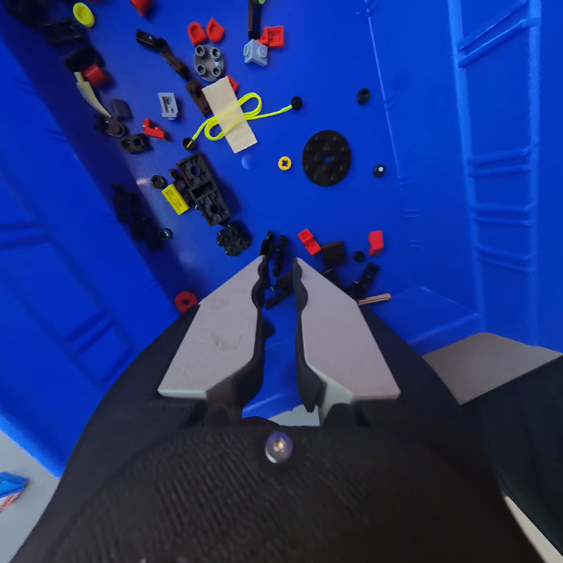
<question>From this vantage point, how far off is the yellow brick at x=175, y=199 in mm?</question>
<answer>146</answer>
<question>Give the 3D distance separating the yellow brick at x=175, y=199 and the black gear at x=233, y=239. Give it in mm.</question>
<answer>42</answer>
<question>Estimate the distance from the camera to the black round plate at x=327, y=157. Give it in mm.</question>
<answer>151</answer>
